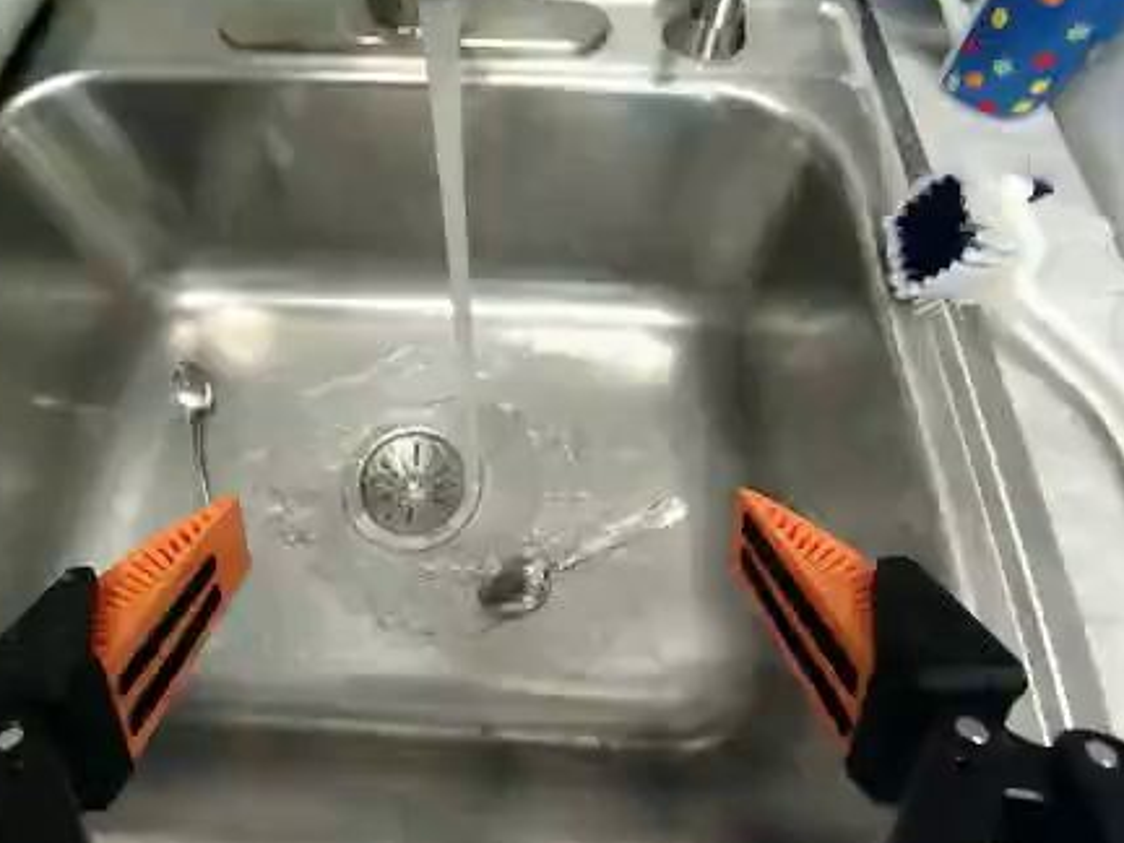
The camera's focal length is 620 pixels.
Q: Cutting a taut straight cable from the camera to each object, which object, the drain at (x=412, y=498) or the white dish brush at (x=966, y=243), gets the longer cable?
A: the drain
Q: Which direction, right or left, must x grow across the image so that the drain at (x=412, y=498) gets a larger x than the white dish brush at (x=966, y=243)?
A: left
Q: In top-left-origin pixel coordinates, is the y of the white dish brush at (x=966, y=243) minus the y of the drain at (x=412, y=498) positive or negative?
A: negative
Q: If this photo is mirrored horizontally, which side of the white dish brush at (x=966, y=243) will the drain at (x=412, y=498) be on, right or left?
A: right
